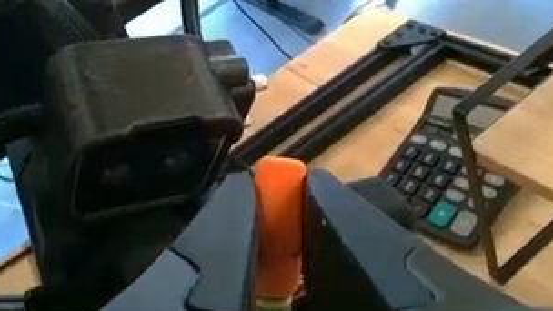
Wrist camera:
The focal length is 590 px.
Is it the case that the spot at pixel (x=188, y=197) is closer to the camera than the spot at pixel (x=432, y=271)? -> no
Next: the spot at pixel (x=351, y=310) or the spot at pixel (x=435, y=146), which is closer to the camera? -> the spot at pixel (x=351, y=310)
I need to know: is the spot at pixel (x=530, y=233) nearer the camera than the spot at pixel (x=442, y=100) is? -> yes
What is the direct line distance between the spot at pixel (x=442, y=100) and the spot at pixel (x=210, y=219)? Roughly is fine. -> 0.57 metres
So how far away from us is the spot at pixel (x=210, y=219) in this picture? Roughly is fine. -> 0.08 metres
